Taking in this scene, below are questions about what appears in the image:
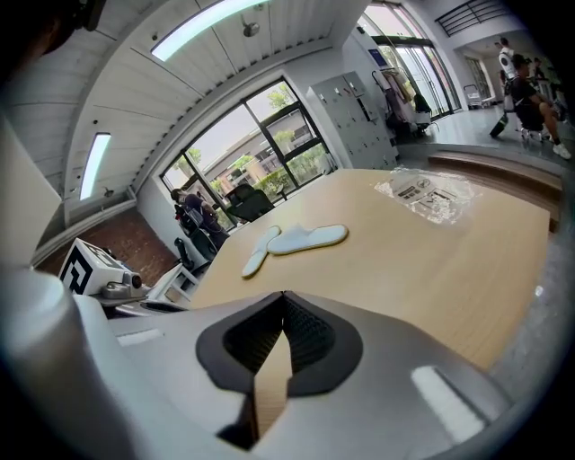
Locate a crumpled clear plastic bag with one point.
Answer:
(427, 193)

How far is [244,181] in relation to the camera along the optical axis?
270.8cm

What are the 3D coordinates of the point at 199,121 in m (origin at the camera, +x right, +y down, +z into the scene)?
(-1.654, -1.948, 1.835)

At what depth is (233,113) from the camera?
2096mm

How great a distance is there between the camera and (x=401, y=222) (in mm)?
233

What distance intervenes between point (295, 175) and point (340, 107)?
1477 millimetres

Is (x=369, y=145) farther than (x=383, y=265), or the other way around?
(x=369, y=145)

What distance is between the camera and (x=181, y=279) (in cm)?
275.2

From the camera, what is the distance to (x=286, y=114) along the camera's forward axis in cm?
217.4

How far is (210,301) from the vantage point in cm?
38.6

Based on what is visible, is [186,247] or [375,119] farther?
[186,247]

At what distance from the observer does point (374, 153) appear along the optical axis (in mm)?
1866

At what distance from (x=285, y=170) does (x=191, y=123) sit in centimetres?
204.9

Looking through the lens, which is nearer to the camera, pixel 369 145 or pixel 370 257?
pixel 370 257

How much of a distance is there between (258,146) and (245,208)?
5.640ft

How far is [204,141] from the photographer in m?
2.27

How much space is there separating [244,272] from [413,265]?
41.8cm

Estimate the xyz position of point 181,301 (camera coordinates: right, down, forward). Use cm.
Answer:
(-225.7, 154.2, 221.2)
